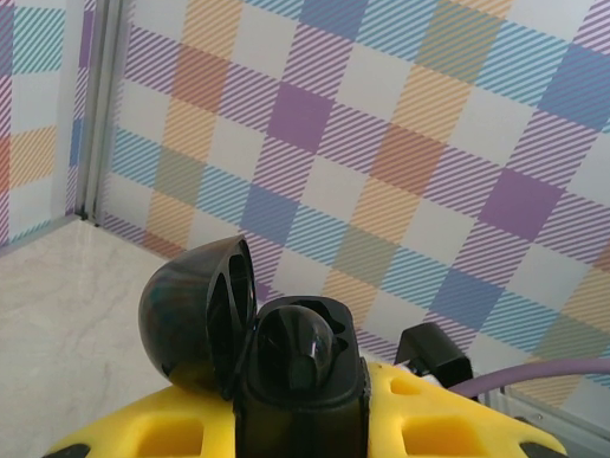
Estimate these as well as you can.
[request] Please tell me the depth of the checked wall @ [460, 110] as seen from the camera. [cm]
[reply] 65.2cm.
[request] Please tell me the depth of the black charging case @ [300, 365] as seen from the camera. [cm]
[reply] 6.9cm.
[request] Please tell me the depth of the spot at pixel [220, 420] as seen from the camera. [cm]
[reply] 6.7cm.
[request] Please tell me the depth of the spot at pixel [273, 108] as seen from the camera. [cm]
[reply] 72.5cm.
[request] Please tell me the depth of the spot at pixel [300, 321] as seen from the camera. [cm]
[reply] 7.4cm.
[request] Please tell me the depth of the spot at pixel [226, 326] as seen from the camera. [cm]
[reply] 7.7cm.
